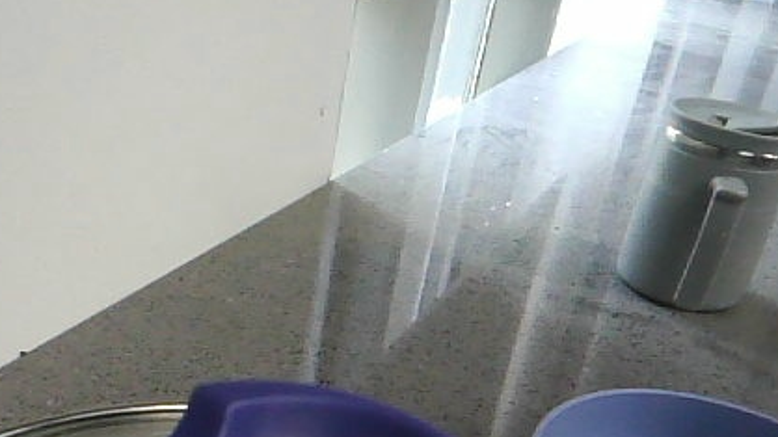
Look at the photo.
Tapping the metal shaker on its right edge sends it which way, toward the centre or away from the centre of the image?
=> Toward the centre
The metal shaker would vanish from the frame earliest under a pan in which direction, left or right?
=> Left
